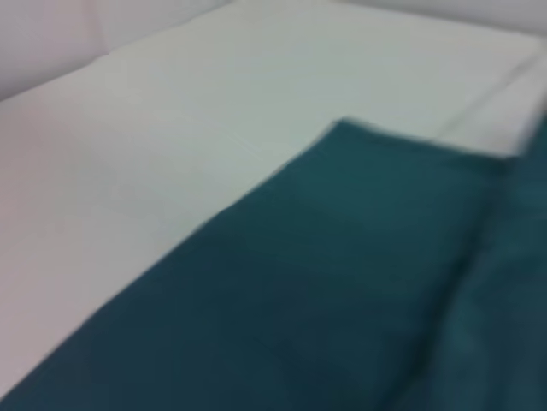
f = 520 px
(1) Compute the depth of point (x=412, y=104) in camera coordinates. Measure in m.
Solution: 0.66 m.
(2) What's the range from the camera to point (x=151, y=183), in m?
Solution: 0.57 m.
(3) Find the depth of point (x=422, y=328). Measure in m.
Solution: 0.38 m.
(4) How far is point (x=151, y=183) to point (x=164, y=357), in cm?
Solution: 23 cm.
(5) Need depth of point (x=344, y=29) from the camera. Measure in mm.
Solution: 887 mm.
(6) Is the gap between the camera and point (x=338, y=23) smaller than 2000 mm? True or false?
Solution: True.
